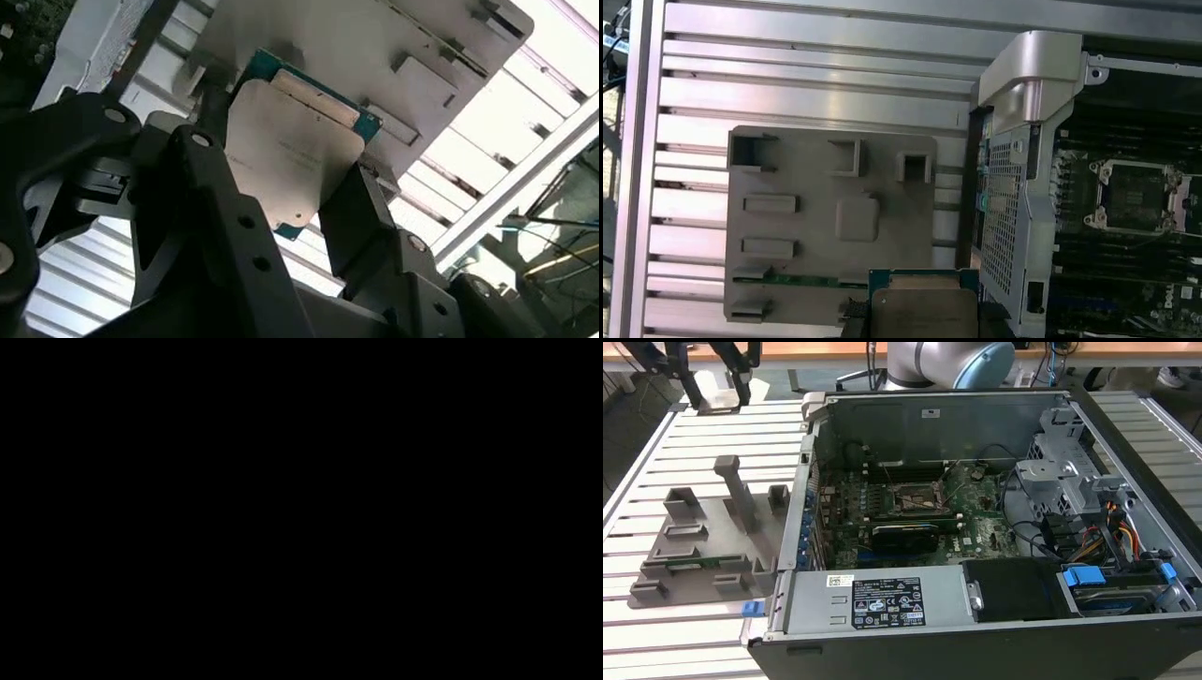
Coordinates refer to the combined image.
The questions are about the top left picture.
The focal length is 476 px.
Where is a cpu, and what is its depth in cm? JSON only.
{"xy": [290, 143], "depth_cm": 14.5}
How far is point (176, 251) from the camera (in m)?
0.096
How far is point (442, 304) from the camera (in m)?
0.096
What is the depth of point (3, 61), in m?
0.361
